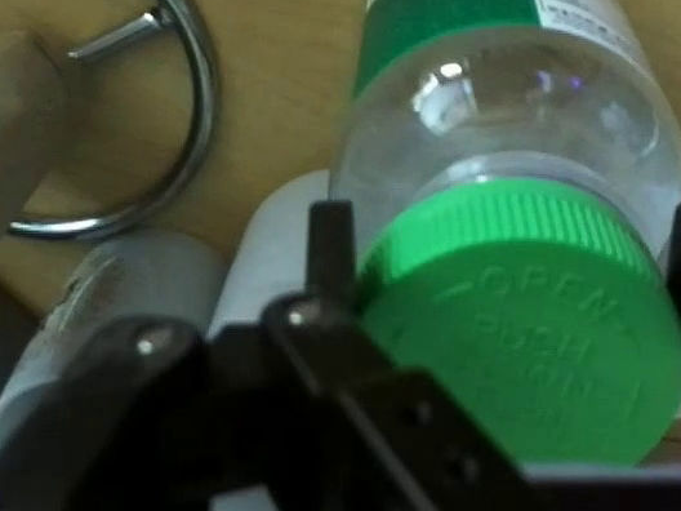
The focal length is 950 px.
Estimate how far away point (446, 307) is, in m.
0.154
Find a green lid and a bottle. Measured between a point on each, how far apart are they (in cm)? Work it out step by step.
Green lid: pixel (511, 280), depth: about 15.2 cm
Bottle: pixel (511, 173), depth: about 17.1 cm
Difference in the image plane: about 1.7 cm
Depth difference = 17.1 - 15.2 = 1.9 cm
Distance = sqrt(difference in the image plane^2 + depth difference^2) = sqrt(1.7^2 + 1.9^2) = 2.5 cm
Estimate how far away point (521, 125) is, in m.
0.180
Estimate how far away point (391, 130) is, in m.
0.191
